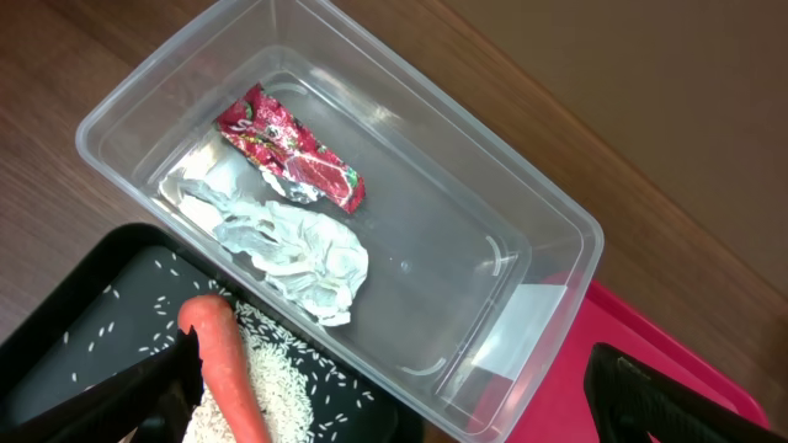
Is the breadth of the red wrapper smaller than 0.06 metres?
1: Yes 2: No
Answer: 1: Yes
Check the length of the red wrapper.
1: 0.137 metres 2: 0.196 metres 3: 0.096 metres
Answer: 1: 0.137 metres
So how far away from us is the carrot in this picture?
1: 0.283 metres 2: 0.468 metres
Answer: 1: 0.283 metres
